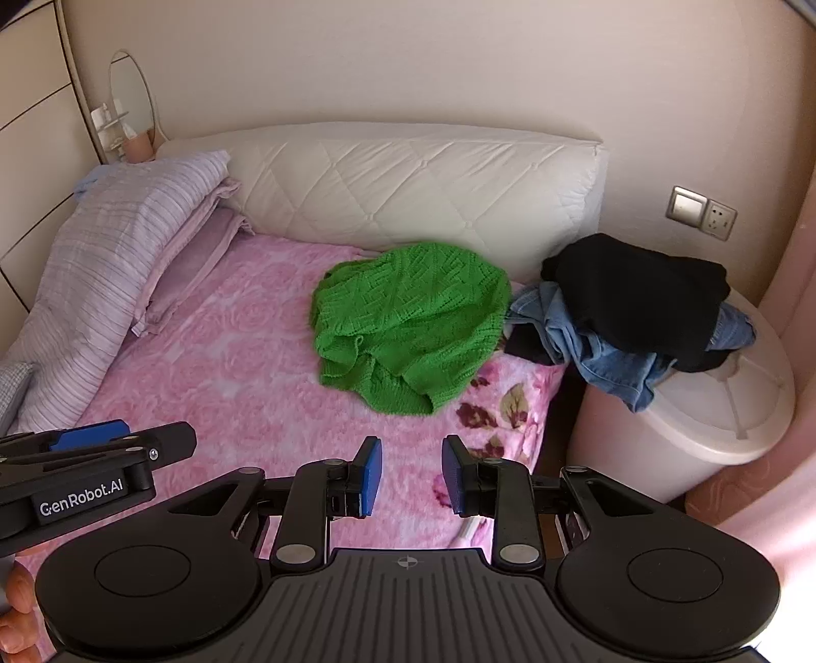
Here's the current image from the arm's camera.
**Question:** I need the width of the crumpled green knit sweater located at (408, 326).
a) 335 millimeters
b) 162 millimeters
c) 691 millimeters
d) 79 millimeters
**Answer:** a

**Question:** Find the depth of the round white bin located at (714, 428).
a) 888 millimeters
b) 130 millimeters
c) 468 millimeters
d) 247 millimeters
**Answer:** c

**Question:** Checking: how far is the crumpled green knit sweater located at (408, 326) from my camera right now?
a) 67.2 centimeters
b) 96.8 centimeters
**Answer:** a

